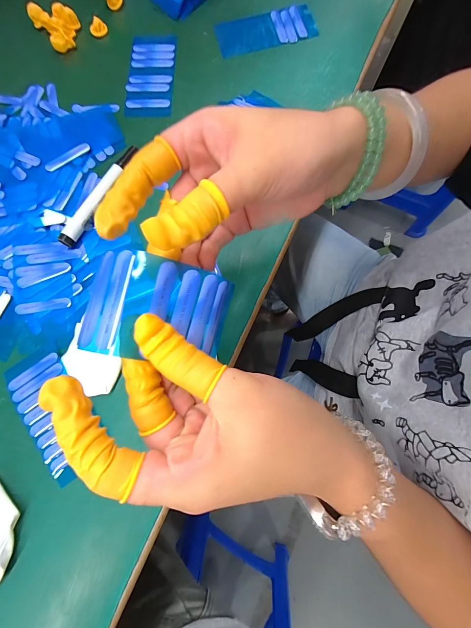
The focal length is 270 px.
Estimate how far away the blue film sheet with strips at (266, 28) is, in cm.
33.1
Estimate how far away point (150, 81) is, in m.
0.320
